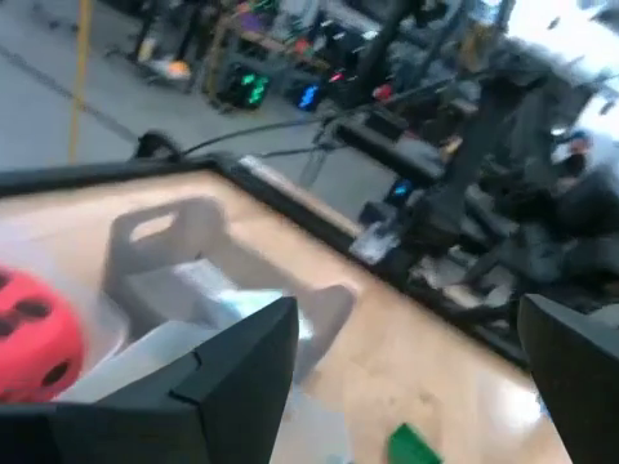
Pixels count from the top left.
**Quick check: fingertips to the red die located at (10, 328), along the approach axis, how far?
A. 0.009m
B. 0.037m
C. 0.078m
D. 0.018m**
C. 0.078m

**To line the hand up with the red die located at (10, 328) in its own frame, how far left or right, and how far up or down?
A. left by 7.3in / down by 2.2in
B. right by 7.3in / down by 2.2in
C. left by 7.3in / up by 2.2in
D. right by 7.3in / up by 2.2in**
A. left by 7.3in / down by 2.2in

